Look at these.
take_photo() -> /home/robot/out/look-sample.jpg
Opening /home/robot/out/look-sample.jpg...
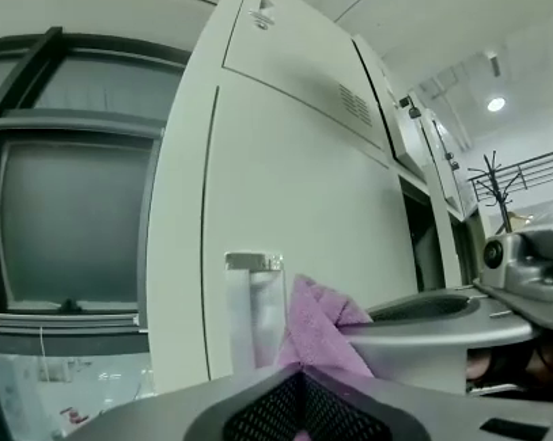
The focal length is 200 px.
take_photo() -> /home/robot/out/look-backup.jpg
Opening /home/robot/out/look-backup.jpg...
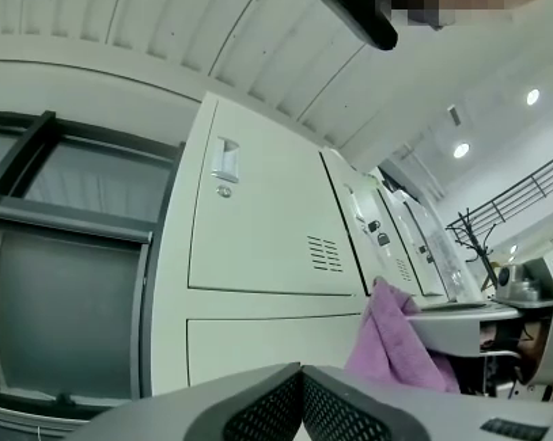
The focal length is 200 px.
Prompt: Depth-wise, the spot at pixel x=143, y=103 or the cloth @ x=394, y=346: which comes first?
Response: cloth @ x=394, y=346

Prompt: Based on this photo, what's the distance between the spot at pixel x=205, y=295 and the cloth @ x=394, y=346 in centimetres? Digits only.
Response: 17.5

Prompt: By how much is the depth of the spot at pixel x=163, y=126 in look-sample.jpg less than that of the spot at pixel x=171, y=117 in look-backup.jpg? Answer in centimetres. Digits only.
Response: 32.2

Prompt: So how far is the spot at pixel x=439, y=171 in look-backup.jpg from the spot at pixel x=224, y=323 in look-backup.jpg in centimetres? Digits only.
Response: 627.4

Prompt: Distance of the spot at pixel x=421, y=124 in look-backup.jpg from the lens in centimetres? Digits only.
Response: 127.2

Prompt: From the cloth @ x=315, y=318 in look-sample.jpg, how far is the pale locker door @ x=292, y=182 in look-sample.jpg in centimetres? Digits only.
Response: 11.6

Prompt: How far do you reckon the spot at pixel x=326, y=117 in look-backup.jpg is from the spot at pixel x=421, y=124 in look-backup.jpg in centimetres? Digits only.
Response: 72.9

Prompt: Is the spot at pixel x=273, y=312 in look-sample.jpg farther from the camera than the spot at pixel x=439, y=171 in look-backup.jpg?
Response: no

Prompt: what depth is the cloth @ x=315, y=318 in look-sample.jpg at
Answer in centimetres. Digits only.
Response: 9.2

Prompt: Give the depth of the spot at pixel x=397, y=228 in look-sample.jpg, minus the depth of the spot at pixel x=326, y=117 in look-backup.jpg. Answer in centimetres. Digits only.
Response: -131.8

